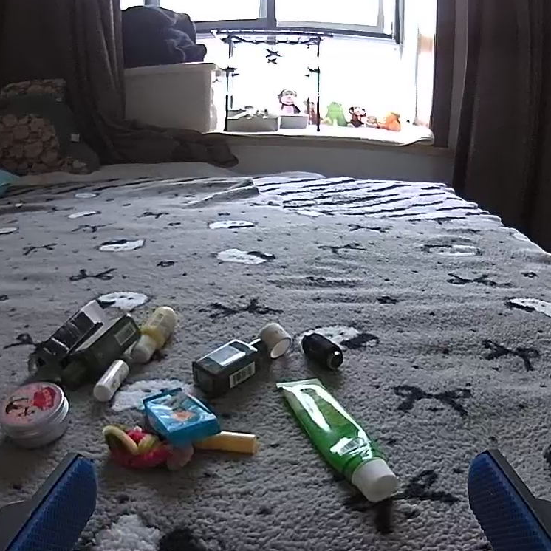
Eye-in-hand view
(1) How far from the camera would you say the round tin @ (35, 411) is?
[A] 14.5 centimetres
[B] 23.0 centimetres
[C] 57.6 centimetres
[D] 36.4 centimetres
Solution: D
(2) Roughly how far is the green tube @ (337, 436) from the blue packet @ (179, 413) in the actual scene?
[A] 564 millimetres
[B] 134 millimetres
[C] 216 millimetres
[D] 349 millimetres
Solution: B
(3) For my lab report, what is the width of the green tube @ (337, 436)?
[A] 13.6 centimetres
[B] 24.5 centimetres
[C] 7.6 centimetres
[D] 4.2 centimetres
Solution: D
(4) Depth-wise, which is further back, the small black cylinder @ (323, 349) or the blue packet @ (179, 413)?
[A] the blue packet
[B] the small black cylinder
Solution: B
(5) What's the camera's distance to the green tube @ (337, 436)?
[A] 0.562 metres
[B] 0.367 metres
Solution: B
